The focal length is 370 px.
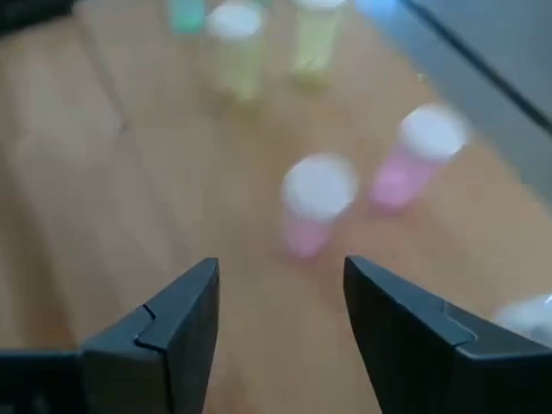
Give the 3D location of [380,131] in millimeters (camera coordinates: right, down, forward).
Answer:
(68, -50, 250)

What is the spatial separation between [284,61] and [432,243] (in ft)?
0.528

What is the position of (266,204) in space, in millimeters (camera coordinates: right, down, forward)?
(-6, -2, 217)

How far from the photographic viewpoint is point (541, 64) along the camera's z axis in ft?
5.432

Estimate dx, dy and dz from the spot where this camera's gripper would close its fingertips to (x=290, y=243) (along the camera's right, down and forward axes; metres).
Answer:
(0.004, 0.000, 0.087)

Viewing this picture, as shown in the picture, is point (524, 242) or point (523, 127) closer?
point (524, 242)

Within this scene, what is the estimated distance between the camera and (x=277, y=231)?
0.681 feet

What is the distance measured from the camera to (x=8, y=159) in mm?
377

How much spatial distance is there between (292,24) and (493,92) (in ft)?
5.154

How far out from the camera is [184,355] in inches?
2.64

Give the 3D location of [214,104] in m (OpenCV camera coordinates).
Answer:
(-0.041, -0.068, 0.243)

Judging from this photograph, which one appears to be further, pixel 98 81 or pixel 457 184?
pixel 98 81

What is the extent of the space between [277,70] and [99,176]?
0.737 feet

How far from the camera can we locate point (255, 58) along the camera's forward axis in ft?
0.687

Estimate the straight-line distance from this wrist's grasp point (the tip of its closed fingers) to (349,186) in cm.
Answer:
5.6

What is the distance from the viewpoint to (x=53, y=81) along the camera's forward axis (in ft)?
1.402

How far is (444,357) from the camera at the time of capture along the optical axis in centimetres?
6.2

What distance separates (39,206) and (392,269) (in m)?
0.336

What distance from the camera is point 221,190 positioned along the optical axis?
215 mm

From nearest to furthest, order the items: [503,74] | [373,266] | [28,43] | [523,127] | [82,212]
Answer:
[373,266] < [82,212] < [28,43] < [523,127] < [503,74]

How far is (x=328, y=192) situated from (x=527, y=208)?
0.152 m

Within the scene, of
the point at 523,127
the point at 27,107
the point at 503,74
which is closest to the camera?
the point at 27,107

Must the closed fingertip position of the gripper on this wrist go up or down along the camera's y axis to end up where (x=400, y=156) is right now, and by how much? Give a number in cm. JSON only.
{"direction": "up", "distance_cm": 4.2}

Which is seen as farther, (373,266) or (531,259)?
(531,259)

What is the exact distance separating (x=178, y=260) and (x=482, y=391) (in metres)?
0.315

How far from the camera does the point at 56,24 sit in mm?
470

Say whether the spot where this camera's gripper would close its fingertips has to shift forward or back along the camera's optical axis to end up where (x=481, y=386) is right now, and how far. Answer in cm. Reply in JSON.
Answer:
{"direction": "back", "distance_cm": 5.5}
